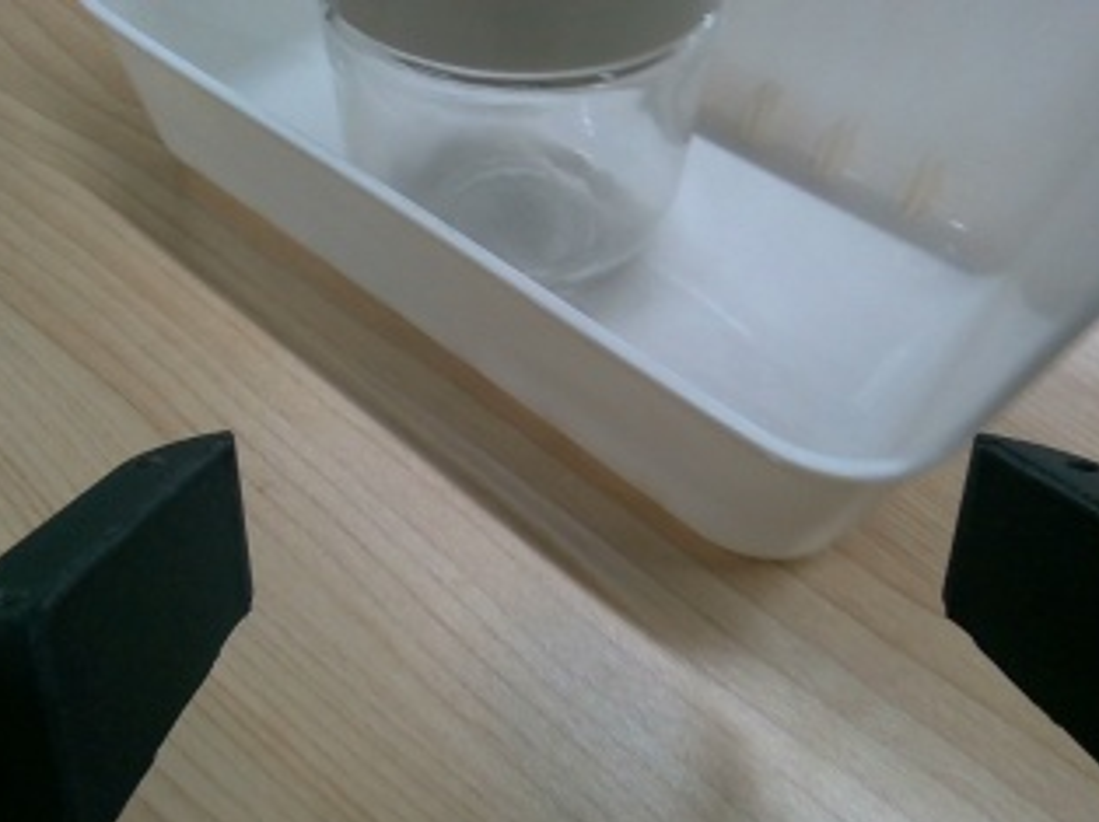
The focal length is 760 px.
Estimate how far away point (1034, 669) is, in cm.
8.0
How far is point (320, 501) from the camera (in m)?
0.163
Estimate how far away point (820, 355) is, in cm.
18.8
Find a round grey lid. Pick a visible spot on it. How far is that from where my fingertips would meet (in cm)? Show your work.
Where the fingertips would meet: pixel (587, 463), depth ≈ 11.2 cm
Round grey lid: pixel (488, 36), depth ≈ 12.6 cm
Ahead = object depth - fingertip depth = 12.6 - 11.2 = 1.4 cm
Right of the fingertips ≈ -1.5 cm
Down from the fingertips ≈ -7.0 cm
Distance = √(ahead² + right² + down²) = √(1.4² + (-1.5)² + (-7.0)²) = 7.3 cm
